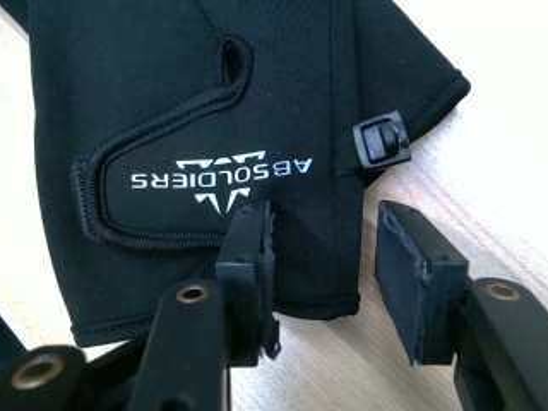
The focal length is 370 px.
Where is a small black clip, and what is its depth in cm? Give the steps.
Pixel: (379, 132)
Opposite edges: (356, 150), (407, 133)
Apparent span = √((407 - 356)² + (150 - 133)²) = 54 px
True span ≈ 1.3 cm
Depth = focal length × true span / apparent span = 370 × 1.3 / 54 = 8.9 cm
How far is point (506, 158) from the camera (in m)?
0.113
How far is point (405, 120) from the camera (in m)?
0.093
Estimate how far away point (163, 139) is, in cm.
9.4
